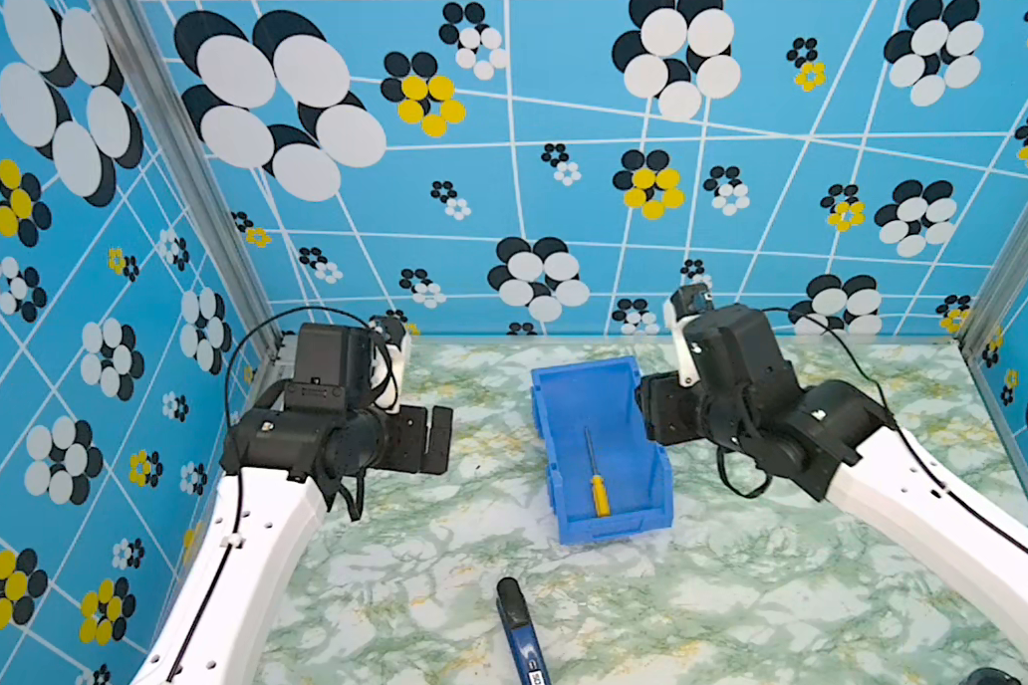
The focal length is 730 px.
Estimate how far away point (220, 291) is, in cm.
112.6
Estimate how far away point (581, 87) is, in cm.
94.0
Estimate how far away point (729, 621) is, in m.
0.92
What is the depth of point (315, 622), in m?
0.92
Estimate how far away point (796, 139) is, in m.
0.99
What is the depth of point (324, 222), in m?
1.09
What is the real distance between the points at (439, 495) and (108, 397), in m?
0.42
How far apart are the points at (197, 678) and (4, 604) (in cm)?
44.1
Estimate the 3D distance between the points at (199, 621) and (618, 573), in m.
0.60
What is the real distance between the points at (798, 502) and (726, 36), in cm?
61.6
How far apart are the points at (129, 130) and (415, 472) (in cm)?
59.0
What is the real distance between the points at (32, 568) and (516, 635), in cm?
50.9
